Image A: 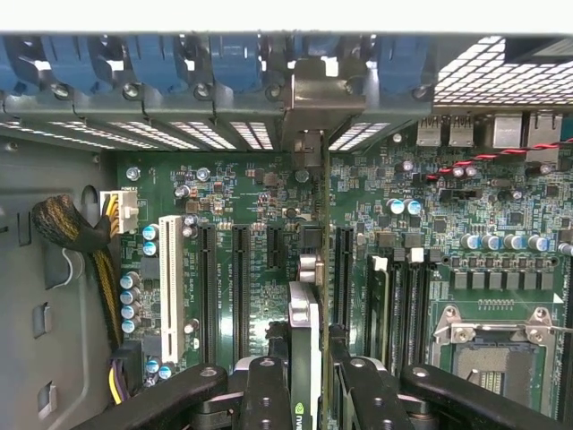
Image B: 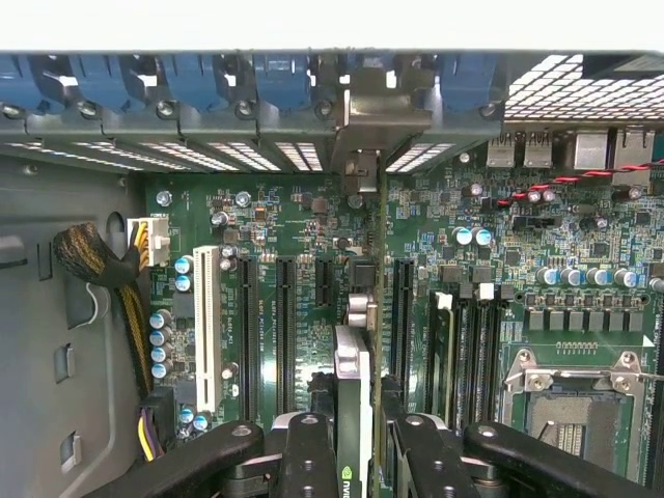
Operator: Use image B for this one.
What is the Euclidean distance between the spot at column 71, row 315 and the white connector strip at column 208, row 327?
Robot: 62 mm or so.
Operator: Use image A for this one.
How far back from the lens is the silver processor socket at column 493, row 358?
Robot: About 217 mm.
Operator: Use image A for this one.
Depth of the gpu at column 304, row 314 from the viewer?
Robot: Roughly 132 mm from the viewpoint.
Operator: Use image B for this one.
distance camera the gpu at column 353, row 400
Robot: Roughly 131 mm from the viewpoint.
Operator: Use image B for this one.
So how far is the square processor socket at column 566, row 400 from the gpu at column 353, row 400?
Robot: Looks like 153 mm.
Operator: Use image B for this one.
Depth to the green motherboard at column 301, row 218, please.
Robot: Estimated at 215 mm.
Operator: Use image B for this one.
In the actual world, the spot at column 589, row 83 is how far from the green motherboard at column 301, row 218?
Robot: I get 136 mm.
